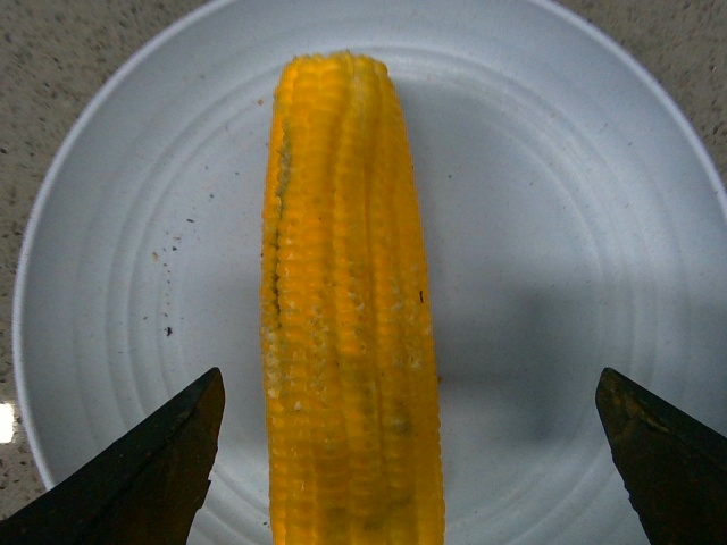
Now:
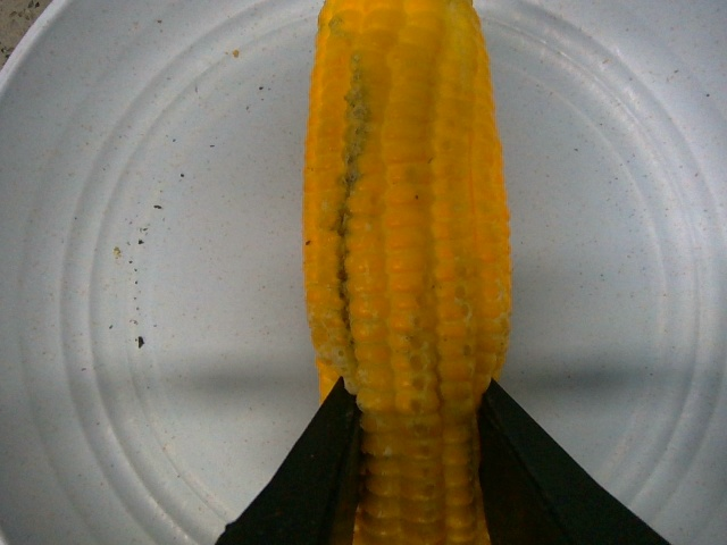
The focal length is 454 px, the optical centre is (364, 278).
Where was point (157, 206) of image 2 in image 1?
[189, 219]
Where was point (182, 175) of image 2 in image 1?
[211, 196]
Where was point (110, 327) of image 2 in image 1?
[145, 318]
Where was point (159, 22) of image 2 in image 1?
[202, 77]
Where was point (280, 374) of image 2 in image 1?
hidden
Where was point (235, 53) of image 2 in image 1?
[259, 102]
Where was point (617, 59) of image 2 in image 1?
[561, 114]
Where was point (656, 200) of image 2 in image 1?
[596, 225]
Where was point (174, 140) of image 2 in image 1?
[206, 167]
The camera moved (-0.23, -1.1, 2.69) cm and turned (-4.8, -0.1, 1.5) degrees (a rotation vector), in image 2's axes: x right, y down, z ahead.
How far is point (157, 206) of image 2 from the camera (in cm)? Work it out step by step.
Same point in image 1: (189, 219)
Lens distortion: small
Corrected for the turn = (189, 219) rotated by (4.8, 0.1, -1.5) degrees = (185, 185)
Disparity in x = 185 - 157 = 28 px
Pixels from centre = 185 - 364 = -179 px
Depth = (focal length · move right - pixels from centre · move ahead) / disparity = (454 · (-0.23) - (-179) · 2.69) / 28 = (-104.42 - (-481.51)) / 28 = 377.09 / 28 = 13.5 cm
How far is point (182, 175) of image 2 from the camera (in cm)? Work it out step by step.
Same point in image 1: (211, 196)
Lens distortion: small
Corrected for the turn = (211, 196) rotated by (4.8, 0.1, -1.5) degrees = (206, 160)
Disparity in x = 206 - 182 = 24 px
Pixels from centre = 206 - 364 = -158 px
Depth = (focal length · move right - pixels from centre · move ahead) / disparity = (454 · (-0.23) - (-158) · 2.69) / 24 = (-104.42 - (-425.02)) / 24 = 320.6 / 24 = 13.4 cm
